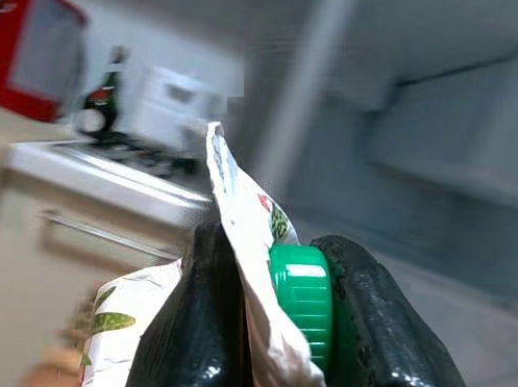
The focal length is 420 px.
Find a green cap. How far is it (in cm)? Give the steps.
Position in the image: (298, 267)
Edge pixels: (293, 246), (325, 372)
Size in the image = sqrt((325 - 293)**2 + (372 - 246)**2) = 130 px
Actual size ~ 2.3 cm
Depth = focal length * actual size / size in the image = 420 * 2.3 / 130 = 7.4 cm
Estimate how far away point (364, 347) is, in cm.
6.1
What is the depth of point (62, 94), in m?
1.002
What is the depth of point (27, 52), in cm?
89.2
